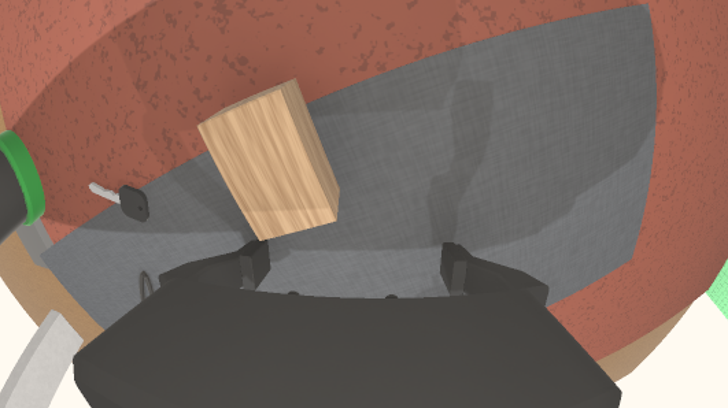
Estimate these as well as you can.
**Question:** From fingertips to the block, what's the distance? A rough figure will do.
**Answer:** Close to 0.08 m.

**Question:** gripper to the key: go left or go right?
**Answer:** Left, that's it.

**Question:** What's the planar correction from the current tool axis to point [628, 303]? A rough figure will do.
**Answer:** 0.33 m to the right and 0.12 m down to line up with point [628, 303].

